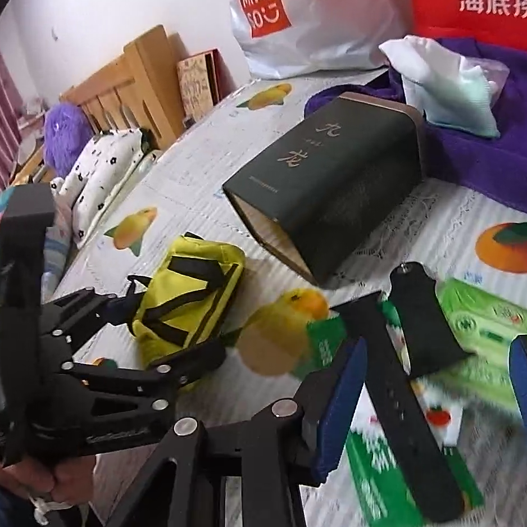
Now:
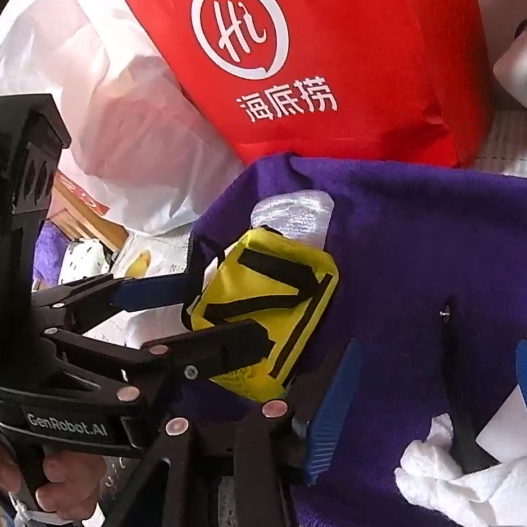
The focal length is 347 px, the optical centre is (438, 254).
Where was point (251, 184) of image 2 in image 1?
hidden
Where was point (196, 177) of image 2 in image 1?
[381, 34]
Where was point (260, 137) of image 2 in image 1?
[454, 23]
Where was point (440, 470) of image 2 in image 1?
out of view
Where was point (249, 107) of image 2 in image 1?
[466, 0]
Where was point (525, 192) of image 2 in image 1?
out of view
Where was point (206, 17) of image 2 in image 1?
out of view
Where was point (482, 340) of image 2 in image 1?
out of view
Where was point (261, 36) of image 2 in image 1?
out of view
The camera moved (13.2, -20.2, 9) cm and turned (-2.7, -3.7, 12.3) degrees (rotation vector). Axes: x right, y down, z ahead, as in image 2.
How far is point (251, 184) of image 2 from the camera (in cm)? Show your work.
Match in image 1: hidden, so can't triangulate
Depth ≈ 26.9 cm
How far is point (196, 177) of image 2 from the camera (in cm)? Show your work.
Match in image 1: (381, 34)
Lens distortion: too large to triangulate
Depth ≈ 28.0 cm
